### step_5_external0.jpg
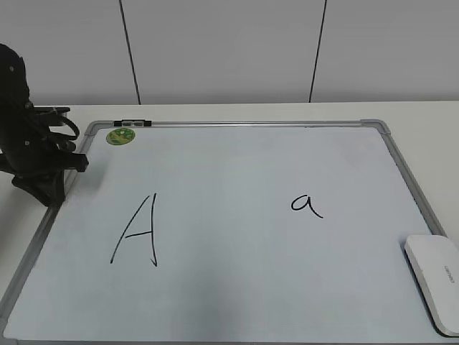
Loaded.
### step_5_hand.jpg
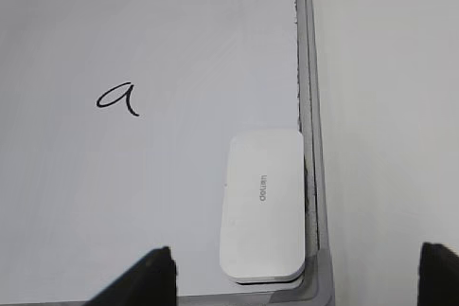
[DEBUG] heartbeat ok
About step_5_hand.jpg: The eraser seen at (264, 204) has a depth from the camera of 35 cm.
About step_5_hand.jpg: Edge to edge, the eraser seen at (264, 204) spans 6 cm.
